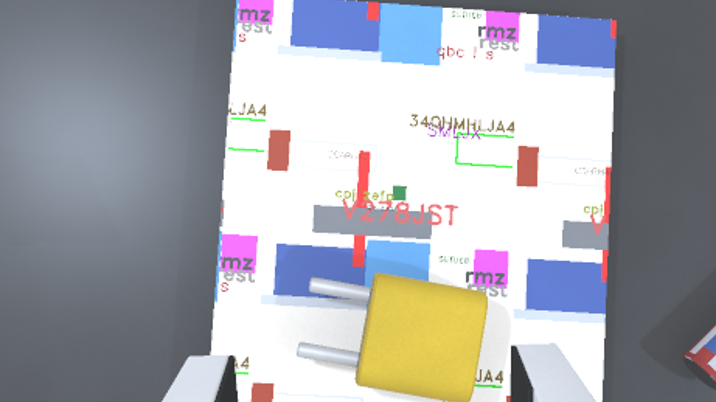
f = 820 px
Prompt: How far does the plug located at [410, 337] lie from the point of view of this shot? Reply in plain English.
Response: The camera sees the plug located at [410, 337] at a depth of 22.5 centimeters.

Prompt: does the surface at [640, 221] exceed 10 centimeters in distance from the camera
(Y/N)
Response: Y

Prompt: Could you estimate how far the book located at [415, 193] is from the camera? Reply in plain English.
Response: In this image, the depth of the book located at [415, 193] is roughly 25.2 centimeters.

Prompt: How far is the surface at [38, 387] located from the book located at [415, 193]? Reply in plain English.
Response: The distance from the surface at [38, 387] to the book located at [415, 193] is 13.2 centimeters.

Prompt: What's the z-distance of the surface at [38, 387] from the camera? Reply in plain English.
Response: The range from the camera to the surface at [38, 387] is 25.5 centimeters.

